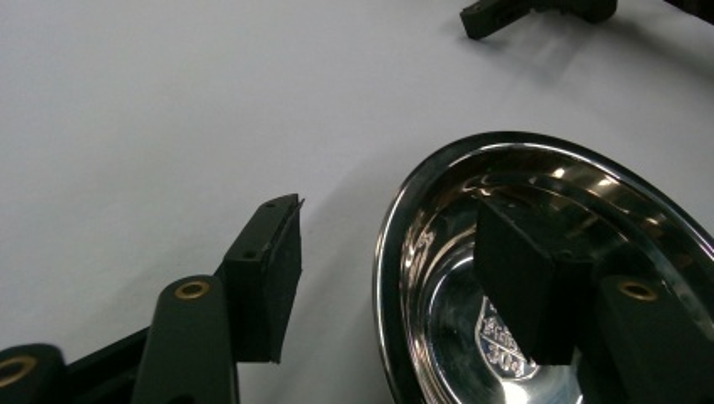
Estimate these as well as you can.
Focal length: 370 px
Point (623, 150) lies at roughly 23 centimeters from the camera.
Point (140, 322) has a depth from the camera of 12 centimeters.
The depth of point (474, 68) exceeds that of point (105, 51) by 6 centimeters.
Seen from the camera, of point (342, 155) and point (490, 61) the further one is point (490, 61).
